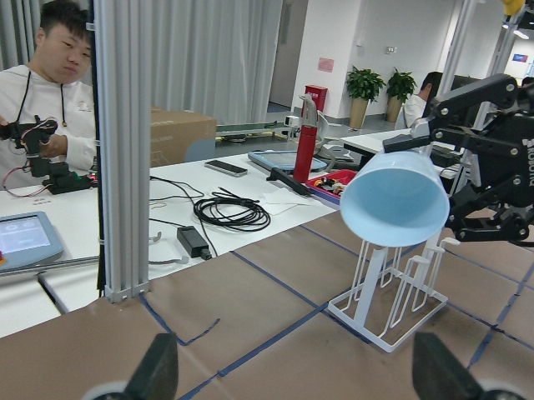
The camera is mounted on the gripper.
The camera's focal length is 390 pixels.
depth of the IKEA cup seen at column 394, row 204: 15.2 inches.
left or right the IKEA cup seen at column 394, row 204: Right.
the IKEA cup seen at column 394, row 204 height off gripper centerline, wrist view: 1.1 inches up.
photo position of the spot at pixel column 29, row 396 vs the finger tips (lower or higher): Lower.
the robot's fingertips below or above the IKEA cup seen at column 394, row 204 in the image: Below.
